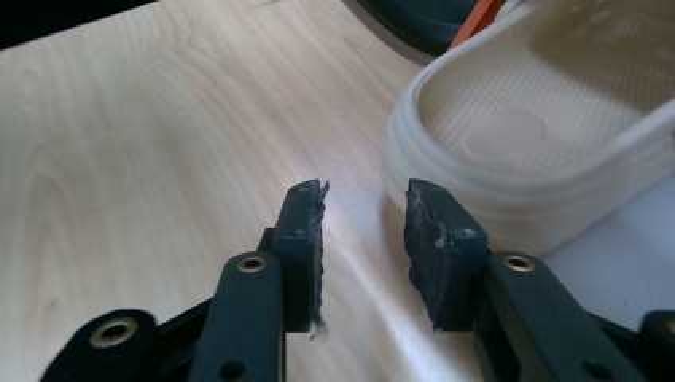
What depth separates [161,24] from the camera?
0.299 m

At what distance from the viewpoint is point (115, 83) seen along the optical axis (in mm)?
255

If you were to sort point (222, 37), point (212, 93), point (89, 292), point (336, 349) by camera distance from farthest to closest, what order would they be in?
1. point (222, 37)
2. point (212, 93)
3. point (89, 292)
4. point (336, 349)

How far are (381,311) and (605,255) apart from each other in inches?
3.86

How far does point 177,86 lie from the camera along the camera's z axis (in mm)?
248

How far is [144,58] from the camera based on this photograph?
271 millimetres

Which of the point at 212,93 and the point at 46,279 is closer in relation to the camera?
the point at 46,279

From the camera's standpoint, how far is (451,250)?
0.243 feet

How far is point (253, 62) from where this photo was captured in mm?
257

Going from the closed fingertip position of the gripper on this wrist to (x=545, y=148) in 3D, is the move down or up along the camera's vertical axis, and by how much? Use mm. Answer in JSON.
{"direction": "up", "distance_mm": 23}

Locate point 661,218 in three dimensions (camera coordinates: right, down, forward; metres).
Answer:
(0.145, 0.013, 0.154)

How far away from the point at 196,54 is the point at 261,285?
10.06 inches

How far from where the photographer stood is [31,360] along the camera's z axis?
14.7 cm

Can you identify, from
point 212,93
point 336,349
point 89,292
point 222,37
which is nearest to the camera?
point 336,349

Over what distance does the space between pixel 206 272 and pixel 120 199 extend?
74 mm

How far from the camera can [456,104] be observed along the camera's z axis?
0.486 feet

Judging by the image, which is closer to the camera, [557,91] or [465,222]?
[465,222]

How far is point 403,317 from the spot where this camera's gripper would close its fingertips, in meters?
0.061

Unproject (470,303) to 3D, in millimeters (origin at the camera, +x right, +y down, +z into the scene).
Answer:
(30, 25, 78)

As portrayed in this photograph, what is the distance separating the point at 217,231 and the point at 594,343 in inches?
6.29

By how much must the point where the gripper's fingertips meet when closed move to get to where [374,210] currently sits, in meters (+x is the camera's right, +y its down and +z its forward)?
(0.011, 0.004, 0.065)

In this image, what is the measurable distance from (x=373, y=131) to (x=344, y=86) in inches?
1.81

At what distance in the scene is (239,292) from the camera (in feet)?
0.210

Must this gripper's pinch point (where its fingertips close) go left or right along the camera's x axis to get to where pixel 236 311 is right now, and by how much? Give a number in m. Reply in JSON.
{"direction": "left", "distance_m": 0.026}

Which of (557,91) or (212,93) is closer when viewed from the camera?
(557,91)

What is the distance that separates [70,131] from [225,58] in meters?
0.116

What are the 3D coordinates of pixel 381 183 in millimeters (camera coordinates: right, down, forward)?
(24, -4, 186)
